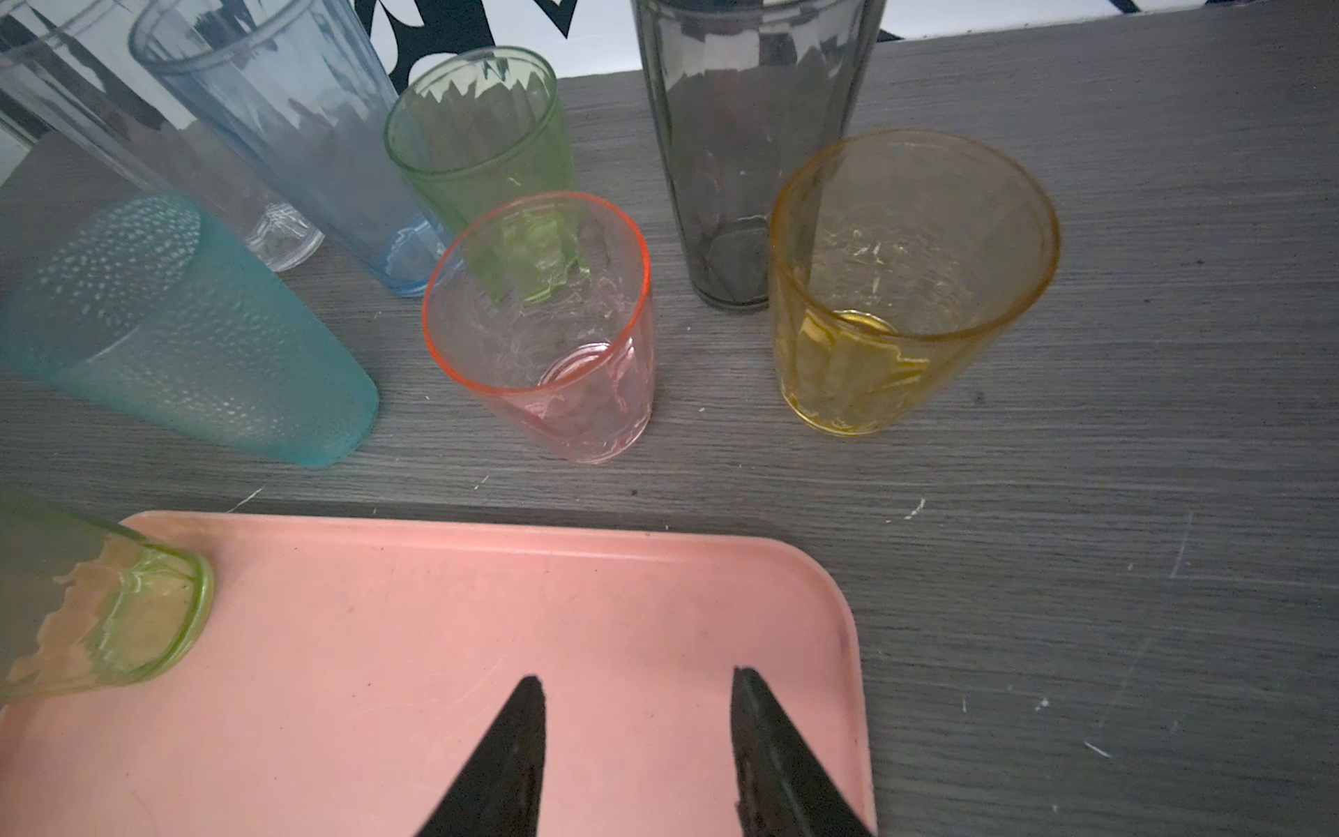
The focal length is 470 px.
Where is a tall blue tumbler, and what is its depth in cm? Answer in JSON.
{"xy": [272, 68], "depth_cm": 18.1}
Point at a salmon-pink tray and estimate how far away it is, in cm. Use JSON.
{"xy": [314, 725], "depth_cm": 20.3}
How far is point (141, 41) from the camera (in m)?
0.186
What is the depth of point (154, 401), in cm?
17.3
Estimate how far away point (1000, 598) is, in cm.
18.2
